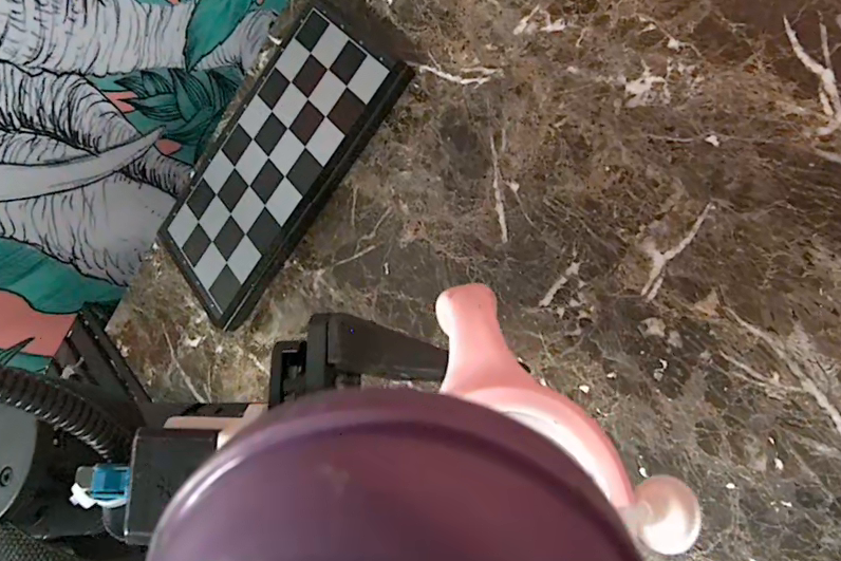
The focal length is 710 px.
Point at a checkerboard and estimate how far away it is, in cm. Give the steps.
Location: (288, 143)
Opposite edges: (191, 284), (367, 28)
Apparent size = √((367 - 191)² + (284 - 28)²) = 311 px
Actual size ≈ 27.8 cm
Distance = focal length × actual size / apparent size = 710 × 27.8 / 311 = 63.5 cm
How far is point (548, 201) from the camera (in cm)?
52.3
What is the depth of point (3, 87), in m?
0.652
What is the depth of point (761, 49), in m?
0.464
